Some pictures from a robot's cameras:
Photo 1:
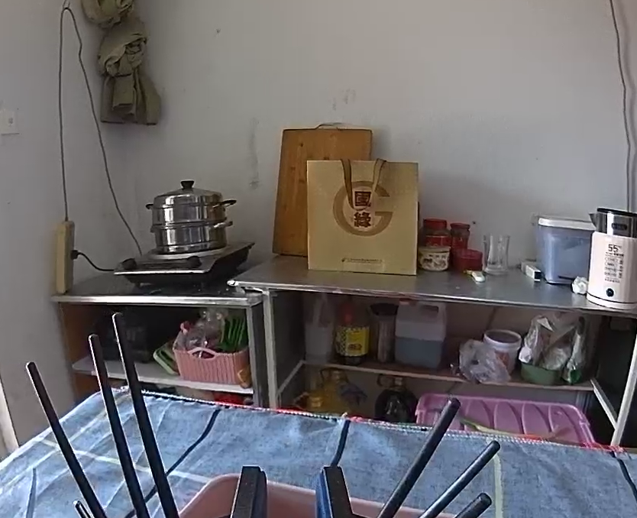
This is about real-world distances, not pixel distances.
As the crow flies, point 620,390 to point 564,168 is 0.7 meters.
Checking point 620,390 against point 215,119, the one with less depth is point 620,390.
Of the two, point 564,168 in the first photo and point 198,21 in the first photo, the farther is point 198,21 in the first photo.
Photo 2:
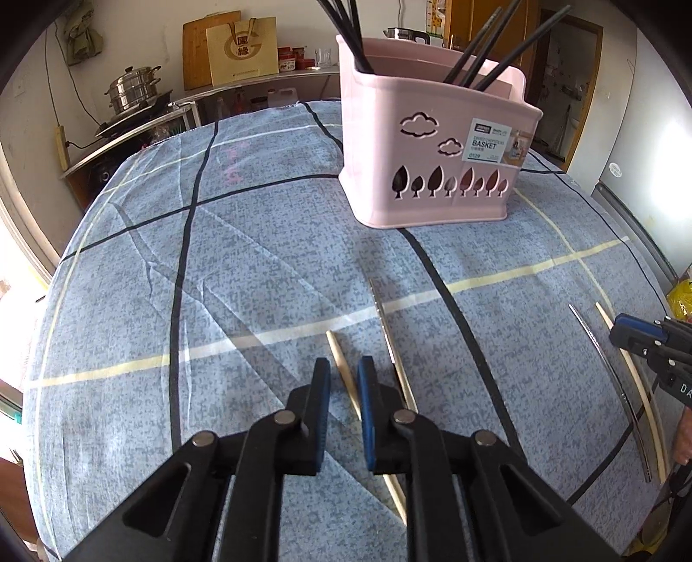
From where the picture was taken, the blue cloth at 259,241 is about 0.2 meters away.
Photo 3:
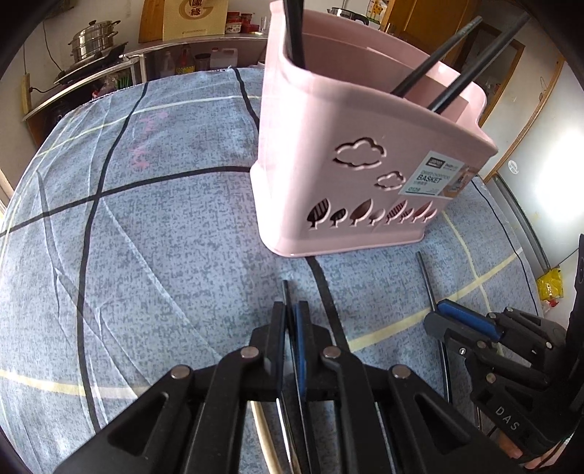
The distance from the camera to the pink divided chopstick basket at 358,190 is 0.1 meters.
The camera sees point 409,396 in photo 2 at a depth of 0.1 meters.
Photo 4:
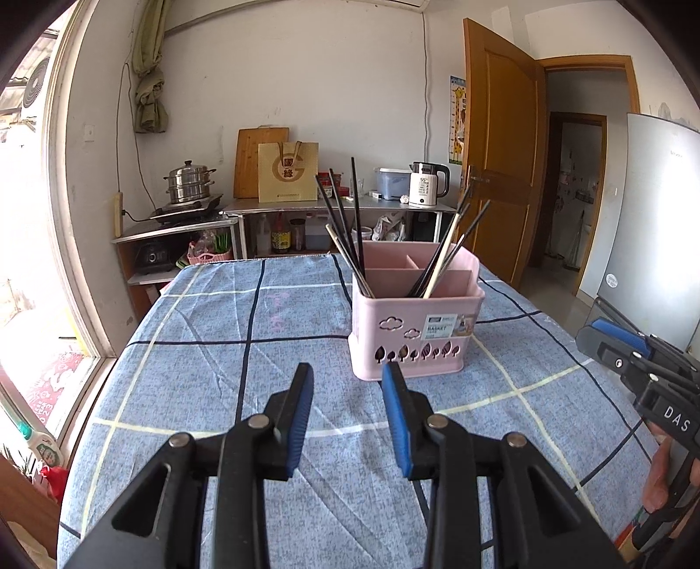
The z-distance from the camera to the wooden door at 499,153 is 1.2 meters.
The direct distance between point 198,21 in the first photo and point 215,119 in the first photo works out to 0.4 meters.
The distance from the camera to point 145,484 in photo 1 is 0.4 meters.
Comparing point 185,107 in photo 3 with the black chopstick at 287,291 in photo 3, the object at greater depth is point 185,107 in photo 3.
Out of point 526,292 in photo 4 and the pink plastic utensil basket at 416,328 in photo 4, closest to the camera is the pink plastic utensil basket at 416,328 in photo 4.
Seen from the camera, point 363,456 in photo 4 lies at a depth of 0.2 meters.
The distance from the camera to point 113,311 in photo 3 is 0.1 meters.
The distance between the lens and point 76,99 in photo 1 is 1.4 meters.
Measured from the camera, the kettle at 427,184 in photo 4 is 1.2 meters away.
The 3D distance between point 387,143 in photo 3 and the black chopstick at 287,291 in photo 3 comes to 0.1 meters.
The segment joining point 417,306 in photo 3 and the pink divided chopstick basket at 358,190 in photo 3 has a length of 0.1 meters.
